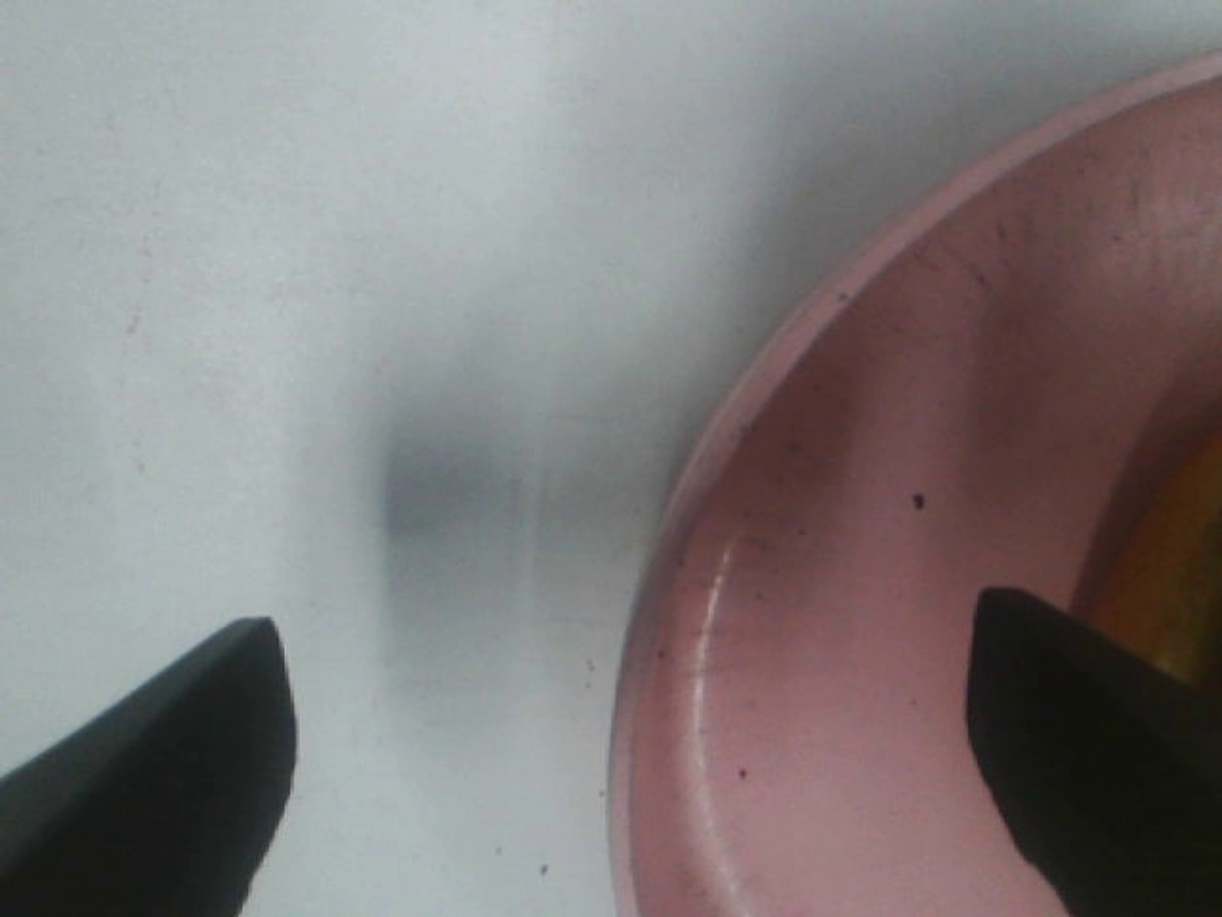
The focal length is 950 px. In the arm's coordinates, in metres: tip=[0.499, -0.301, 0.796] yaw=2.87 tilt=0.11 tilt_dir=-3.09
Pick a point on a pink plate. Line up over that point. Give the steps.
Pink plate: pixel (957, 425)
Spot straight below the gripper: (582, 534)
Error right in the picture ≈ 0.059 m
Error up in the picture ≈ 0.020 m
Picture right, in the arm's axes = (cos(yaw), sin(yaw)) = (cos(2.87), sin(2.87)) = (-0.963, 0.268)
Picture up, in the arm's axes = (-sin(yaw), cos(yaw)) = (-0.268, -0.963)
Move = error right * picture right + error up * picture up = 0.059 * (-0.963, 0.268) + 0.020 * (-0.268, -0.963) = (-0.062, -0.003) m
Goal = tip + move = (0.499, -0.301) + (-0.062, -0.003) = (0.437, -0.304) m
Distance to move = sqrt((-0.062)^2 + (-0.003)^2) = 0.062 m
Lined up already (within 0.02 m)? 0.062 >= 0.02, so no
